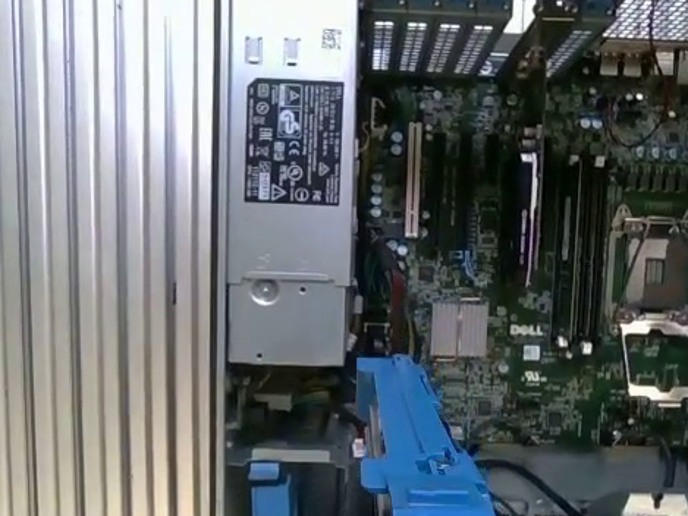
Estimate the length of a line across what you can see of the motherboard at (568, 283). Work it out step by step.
Actual span: about 28.9 cm
Edge pixels: (568, 79), (568, 443)
Span in pixels = 443 - 79 = 364 px
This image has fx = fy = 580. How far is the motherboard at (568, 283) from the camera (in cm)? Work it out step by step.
Depth = focal length * actual span / span in pixels = 580 * 28.9 / 364 = 46.0 cm
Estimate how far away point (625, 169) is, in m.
0.454
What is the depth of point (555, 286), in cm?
46.3
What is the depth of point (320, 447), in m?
0.345
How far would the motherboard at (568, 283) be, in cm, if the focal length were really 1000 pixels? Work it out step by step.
Depth = focal length * actual span / span in pixels = 1000 * 28.9 / 364 = 79.4 cm
